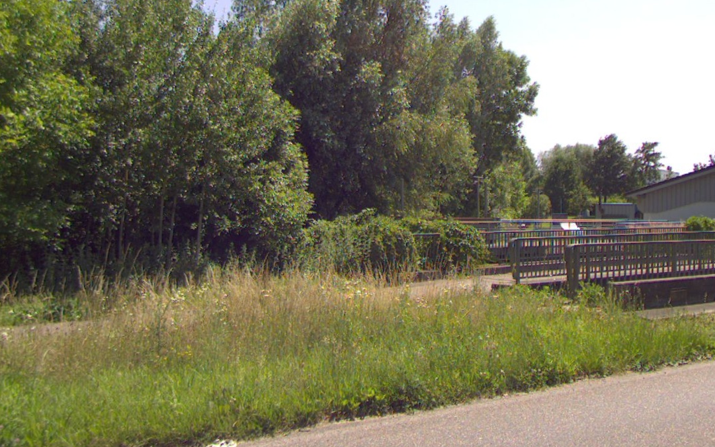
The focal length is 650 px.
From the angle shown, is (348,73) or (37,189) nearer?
(37,189)

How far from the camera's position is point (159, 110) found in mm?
17983

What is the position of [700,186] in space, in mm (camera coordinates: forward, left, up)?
(32909, -16967, 1804)

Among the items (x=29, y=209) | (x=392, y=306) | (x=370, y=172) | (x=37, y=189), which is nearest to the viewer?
(x=392, y=306)

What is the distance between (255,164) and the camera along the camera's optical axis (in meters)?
17.8

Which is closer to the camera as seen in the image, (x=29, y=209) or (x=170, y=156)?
(x=29, y=209)

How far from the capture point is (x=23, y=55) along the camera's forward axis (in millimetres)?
13222

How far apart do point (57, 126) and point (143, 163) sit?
9.44 feet

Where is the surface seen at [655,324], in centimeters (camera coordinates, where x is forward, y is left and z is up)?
(745, -331, -108)

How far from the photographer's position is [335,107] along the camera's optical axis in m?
27.3

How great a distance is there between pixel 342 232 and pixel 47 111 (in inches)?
320

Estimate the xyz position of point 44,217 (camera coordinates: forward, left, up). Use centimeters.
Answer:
(1442, 705, 14)

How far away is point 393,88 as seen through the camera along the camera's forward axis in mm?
28291

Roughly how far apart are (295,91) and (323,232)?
9.76 meters

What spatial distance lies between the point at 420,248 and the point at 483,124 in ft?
94.8

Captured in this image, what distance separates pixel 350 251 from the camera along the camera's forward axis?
18.3 meters

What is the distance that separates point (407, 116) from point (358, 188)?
15.7 ft

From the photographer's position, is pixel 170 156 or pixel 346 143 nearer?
pixel 170 156

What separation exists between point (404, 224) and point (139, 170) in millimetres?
7491

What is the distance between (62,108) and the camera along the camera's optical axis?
13.9 meters

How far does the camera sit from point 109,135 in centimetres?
1749

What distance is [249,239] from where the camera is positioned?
18.5m

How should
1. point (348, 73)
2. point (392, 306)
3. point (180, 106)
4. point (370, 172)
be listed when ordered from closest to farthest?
1. point (392, 306)
2. point (180, 106)
3. point (348, 73)
4. point (370, 172)
